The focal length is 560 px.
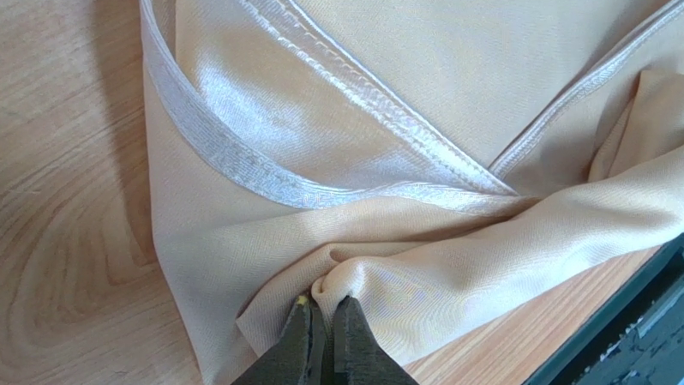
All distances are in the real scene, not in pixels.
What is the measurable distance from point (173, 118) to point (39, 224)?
0.03m

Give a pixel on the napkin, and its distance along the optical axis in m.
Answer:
(445,67), 0.160 m

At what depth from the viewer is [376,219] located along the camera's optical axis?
0.16 metres

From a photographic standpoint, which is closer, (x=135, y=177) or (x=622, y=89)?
(x=135, y=177)

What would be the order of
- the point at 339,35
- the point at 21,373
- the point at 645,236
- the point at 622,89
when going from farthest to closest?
the point at 622,89, the point at 645,236, the point at 339,35, the point at 21,373

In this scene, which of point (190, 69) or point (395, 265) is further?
point (395, 265)

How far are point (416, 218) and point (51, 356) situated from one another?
0.10 metres

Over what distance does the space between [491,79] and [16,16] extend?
126mm

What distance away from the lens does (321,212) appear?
14.7 centimetres

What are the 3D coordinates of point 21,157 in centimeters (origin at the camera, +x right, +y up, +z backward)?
(-6.0, 0.6, -10.3)

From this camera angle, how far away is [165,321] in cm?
13.3

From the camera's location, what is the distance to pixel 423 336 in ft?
0.53

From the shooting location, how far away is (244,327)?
0.14m

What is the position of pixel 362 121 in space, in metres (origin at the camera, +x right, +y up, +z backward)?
(0.005, 0.018, -0.147)

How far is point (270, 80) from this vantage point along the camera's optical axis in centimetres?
12.8

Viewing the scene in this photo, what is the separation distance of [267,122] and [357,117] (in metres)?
0.03

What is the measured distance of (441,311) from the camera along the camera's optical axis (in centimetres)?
16.1

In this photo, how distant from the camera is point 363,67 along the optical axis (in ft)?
0.47
